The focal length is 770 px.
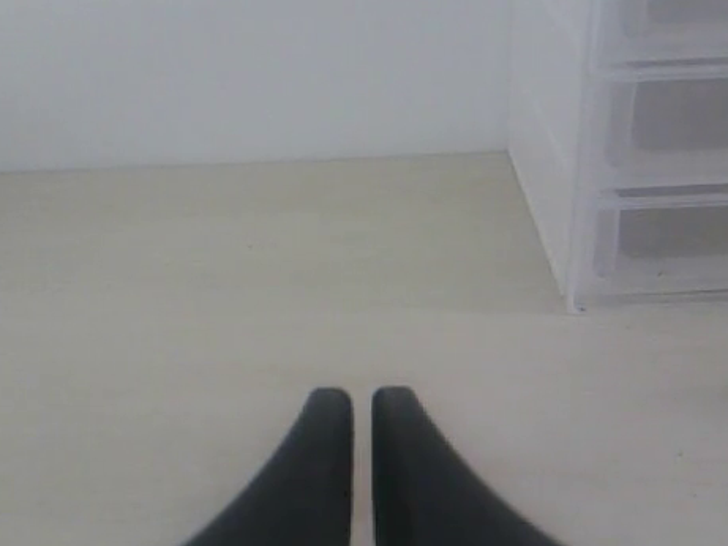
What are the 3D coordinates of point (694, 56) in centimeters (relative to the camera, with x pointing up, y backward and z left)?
(11.2, -40.4, -17.1)

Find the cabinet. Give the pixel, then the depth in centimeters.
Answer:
(716,109), 42.3 centimeters

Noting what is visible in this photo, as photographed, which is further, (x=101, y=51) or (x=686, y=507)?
(x=101, y=51)

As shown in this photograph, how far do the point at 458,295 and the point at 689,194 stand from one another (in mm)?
148

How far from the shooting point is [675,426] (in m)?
0.385

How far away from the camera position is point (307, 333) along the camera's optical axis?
1.551 ft

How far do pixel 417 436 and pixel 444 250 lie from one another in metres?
0.456

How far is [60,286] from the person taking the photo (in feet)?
1.776

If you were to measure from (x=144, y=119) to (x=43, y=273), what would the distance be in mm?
198

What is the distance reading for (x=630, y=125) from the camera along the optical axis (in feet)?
1.400

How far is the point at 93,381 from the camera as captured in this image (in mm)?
447

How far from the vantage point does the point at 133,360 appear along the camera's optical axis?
0.460m

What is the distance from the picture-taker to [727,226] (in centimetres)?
45.9

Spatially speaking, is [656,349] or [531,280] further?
[531,280]

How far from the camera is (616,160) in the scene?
1.437 feet

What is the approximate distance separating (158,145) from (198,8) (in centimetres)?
13.2

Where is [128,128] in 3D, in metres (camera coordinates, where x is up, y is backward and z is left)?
(0.131, -0.703, 0.212)

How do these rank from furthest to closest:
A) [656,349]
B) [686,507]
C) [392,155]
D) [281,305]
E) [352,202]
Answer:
1. [392,155]
2. [352,202]
3. [281,305]
4. [656,349]
5. [686,507]
